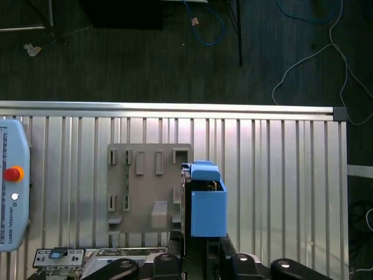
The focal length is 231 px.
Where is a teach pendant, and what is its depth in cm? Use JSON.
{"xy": [12, 186], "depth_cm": 50.9}
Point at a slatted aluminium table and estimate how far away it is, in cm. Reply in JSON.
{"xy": [279, 174], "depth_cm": 59.7}
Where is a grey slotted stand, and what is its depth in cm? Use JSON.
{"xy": [146, 186], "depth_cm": 56.4}
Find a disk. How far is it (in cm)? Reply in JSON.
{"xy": [209, 207], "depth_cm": 12.2}
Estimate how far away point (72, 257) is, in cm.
42.6
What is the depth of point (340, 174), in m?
0.606
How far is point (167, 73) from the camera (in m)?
1.409
